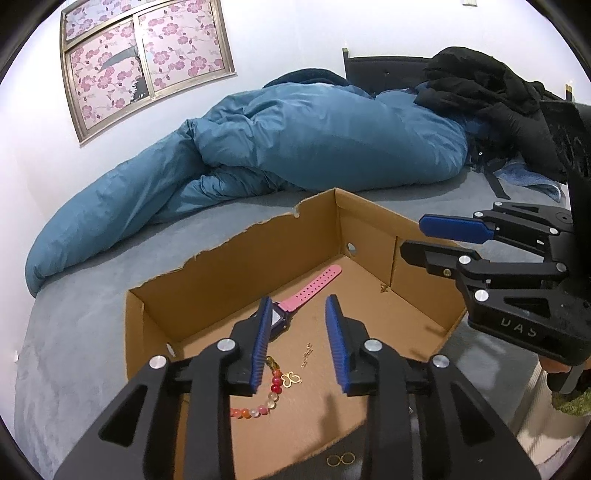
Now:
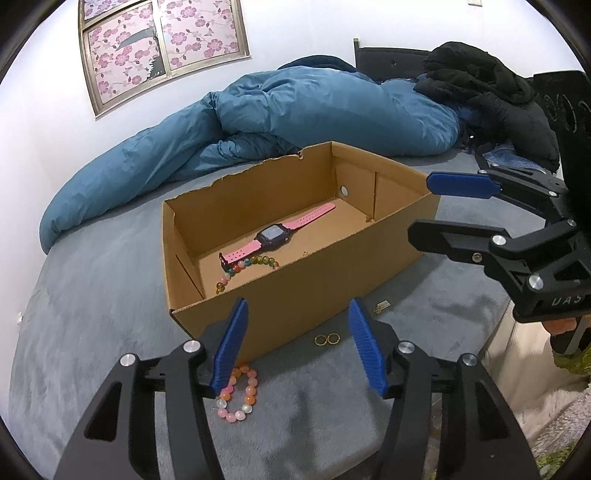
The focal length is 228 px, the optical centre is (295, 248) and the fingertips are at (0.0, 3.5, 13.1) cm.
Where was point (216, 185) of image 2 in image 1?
[189, 265]
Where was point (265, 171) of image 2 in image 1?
[251, 238]
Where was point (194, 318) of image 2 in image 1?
out of view
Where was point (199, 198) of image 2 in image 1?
[171, 282]
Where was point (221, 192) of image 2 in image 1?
[197, 272]
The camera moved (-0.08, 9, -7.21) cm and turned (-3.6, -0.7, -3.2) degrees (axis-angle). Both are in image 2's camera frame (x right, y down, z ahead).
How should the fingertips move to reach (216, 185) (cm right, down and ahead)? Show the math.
Match in image 1: (189, 265)
Lens distortion: too large to triangulate
Depth ≈ 30.9 cm
Right of the camera ≈ -11.6 cm
Down from the camera ≈ -9.3 cm
From the fingertips = (right, down, depth) - fingertips = (-11.6, -9.3, 30.9) - (0.0, 3.5, 13.1) = (-11.6, -12.8, 17.8) cm
Between the fingers? no
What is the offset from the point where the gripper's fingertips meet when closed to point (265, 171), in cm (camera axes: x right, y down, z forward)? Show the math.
Match in image 1: (251, 238)
Lens distortion: too large to triangulate
Depth ≈ 33.7 cm
Right of the camera ≈ -4.7 cm
Down from the camera ≈ -12.1 cm
From the fingertips = (right, down, depth) - fingertips = (-4.7, -12.1, 33.7) - (0.0, 3.5, 13.1) = (-4.7, -15.6, 20.6) cm
Between the fingers? no
